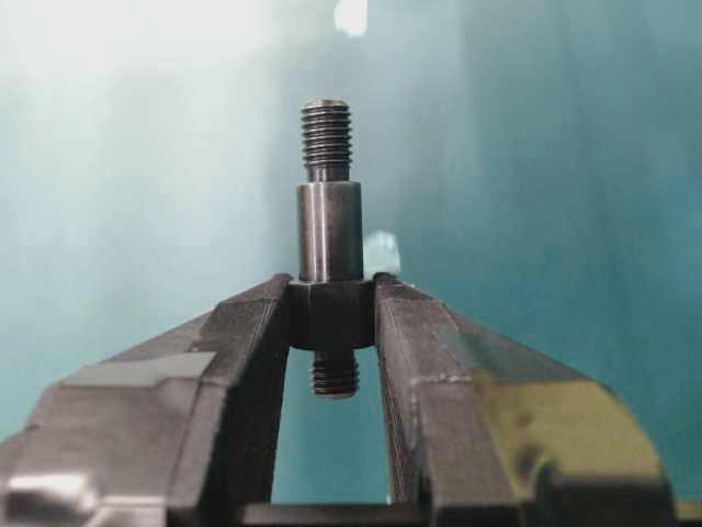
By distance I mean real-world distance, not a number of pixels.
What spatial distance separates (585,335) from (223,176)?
12.0cm

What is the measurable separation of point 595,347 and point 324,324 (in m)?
0.099

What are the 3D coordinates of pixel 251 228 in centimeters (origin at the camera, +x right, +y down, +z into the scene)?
(-2.9, -1.4, 21.9)

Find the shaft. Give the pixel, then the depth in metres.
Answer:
(330, 231), 0.154 metres

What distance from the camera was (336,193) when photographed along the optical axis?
0.154m

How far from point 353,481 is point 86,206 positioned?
118mm

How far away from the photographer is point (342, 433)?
217 millimetres

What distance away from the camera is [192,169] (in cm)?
22.2

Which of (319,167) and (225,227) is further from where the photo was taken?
(225,227)

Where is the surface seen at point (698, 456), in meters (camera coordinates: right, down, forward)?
(0.103, 0.053, 0.208)

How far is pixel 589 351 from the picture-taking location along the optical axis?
0.211m

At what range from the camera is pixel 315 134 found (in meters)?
0.155

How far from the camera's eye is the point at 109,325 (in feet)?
0.718

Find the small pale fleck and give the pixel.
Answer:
(381, 250)

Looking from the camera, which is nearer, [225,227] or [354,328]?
[354,328]

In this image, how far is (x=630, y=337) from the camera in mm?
210

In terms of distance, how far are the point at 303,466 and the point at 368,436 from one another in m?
0.022

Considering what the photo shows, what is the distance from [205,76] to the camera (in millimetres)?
226
